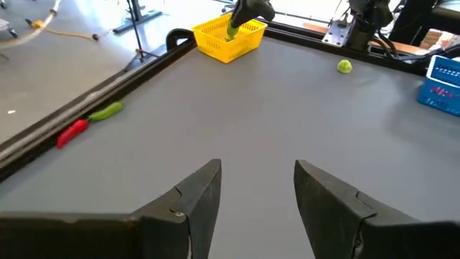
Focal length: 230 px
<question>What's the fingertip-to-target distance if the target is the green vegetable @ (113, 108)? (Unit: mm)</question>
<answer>349 millimeters</answer>
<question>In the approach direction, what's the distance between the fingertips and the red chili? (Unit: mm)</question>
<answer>234 millimeters</answer>
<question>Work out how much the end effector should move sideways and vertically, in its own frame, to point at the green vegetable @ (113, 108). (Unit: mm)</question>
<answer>Left: 208 millimeters, then down: 39 millimeters</answer>
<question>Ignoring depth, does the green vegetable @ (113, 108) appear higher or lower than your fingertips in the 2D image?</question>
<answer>Higher</answer>
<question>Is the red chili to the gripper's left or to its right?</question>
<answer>Left</answer>
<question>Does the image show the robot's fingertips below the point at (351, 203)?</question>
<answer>No</answer>
